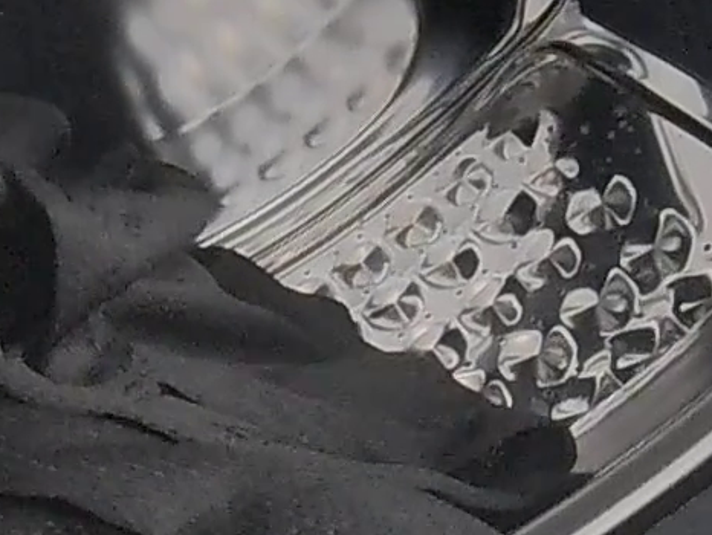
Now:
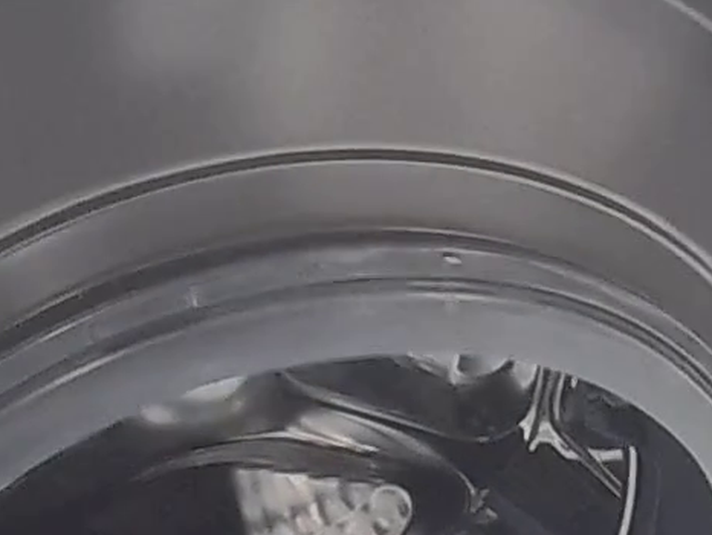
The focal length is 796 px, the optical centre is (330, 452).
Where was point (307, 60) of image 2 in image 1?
out of view
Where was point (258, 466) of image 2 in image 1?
out of view
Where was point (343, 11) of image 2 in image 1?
out of view
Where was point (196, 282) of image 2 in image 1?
out of view
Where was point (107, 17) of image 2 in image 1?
out of view
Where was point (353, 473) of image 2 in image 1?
out of view
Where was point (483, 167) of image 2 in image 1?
out of view
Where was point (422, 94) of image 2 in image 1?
out of view
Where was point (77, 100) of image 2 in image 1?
out of view
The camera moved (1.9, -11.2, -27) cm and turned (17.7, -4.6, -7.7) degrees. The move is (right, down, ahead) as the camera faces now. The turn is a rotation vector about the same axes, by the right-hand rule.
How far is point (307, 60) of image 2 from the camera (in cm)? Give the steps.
Same point in image 1: out of view, so can't triangulate
Estimated depth ≈ 12.8 cm
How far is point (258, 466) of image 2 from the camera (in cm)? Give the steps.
Same point in image 1: out of view, so can't triangulate
Estimated depth ≈ 52.2 cm
